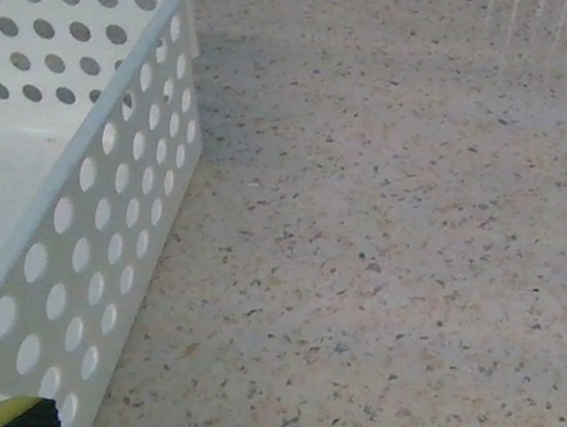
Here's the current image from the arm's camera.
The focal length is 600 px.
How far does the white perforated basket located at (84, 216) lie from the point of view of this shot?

6.1 inches.

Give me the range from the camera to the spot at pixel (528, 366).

I'd estimate 7.4 inches.

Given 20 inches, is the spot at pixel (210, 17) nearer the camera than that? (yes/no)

Yes.

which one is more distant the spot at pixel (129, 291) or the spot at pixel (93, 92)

It would be the spot at pixel (93, 92).

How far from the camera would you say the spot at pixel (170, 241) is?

Its depth is about 9.0 inches.

